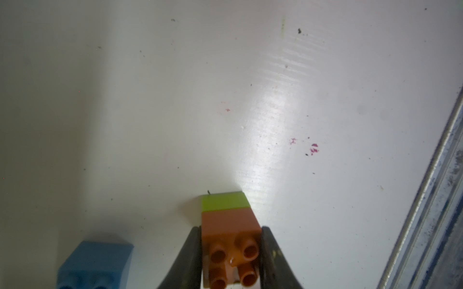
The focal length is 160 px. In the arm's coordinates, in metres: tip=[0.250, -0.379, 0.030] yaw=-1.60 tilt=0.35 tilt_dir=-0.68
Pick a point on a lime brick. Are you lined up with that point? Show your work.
Lime brick: at (224, 204)
Going straight down, the gripper lands at: (230, 235)
Offset right in the picture ≈ -0.002 m
Offset up in the picture ≈ 0.014 m
Picture right, in the arm's axes = (cos(yaw), sin(yaw)) = (cos(-1.60), sin(-1.60)) = (-0.029, -1.000)
Picture up, in the arm's axes = (-sin(yaw), cos(yaw)) = (1.000, -0.029)
Move = offset right · picture right + offset up · picture up = -0.002 · (-0.029, -1.000) + 0.014 · (1.000, -0.029) = (0.014, 0.002) m
Goal = tip + move = (0.250, -0.379) + (0.014, 0.002) = (0.264, -0.377) m
Length of the move = √(0.014² + 0.002²) = 0.014 m
Lined up (within 0.02 m)? 0.014 < 0.02, so yes
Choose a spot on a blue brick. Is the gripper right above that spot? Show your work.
Blue brick: at (95, 263)
Going straight down, the gripper lands at: (230, 235)
Offset right in the picture ≈ -0.077 m
Offset up in the picture ≈ -0.011 m
Picture right, in the arm's axes = (cos(yaw), sin(yaw)) = (cos(-1.60), sin(-1.60)) = (-0.029, -1.000)
Picture up, in the arm's axes = (-sin(yaw), cos(yaw)) = (1.000, -0.029)
Move = offset right · picture right + offset up · picture up = -0.077 · (-0.029, -1.000) + (-0.011) · (1.000, -0.029) = (-0.009, 0.077) m
Goal = tip + move = (0.250, -0.379) + (-0.009, 0.077) = (0.241, -0.302) m
Length of the move = √((-0.009)² + 0.077²) = 0.078 m
Lined up (within 0.02 m)? 0.078 ≥ 0.02, so no
